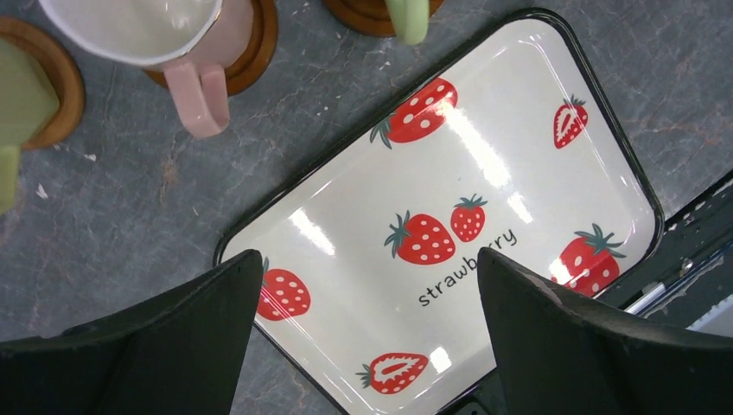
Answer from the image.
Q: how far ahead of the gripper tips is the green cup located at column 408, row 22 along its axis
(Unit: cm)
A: About 13.1 centimeters.
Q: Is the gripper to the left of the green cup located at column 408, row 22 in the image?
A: Yes.
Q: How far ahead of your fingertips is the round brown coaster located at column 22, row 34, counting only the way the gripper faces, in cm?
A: About 17.6 centimeters.
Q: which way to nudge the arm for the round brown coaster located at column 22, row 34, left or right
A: Left.
